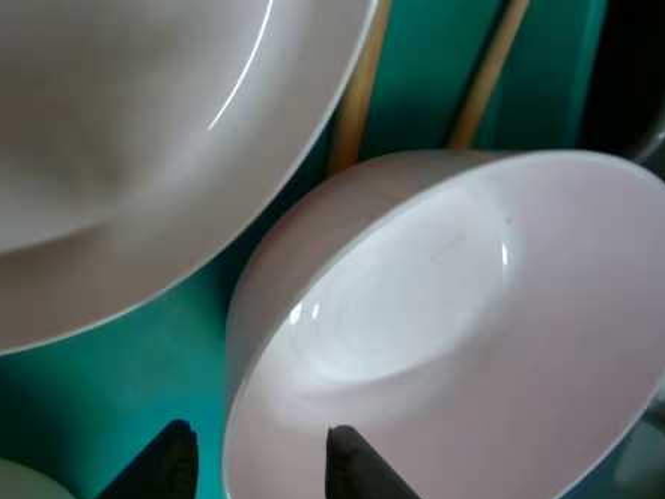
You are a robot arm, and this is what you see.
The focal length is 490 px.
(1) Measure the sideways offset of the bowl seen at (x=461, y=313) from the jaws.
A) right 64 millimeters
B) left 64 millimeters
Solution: A)
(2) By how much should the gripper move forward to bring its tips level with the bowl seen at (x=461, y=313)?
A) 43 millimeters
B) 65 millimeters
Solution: B)
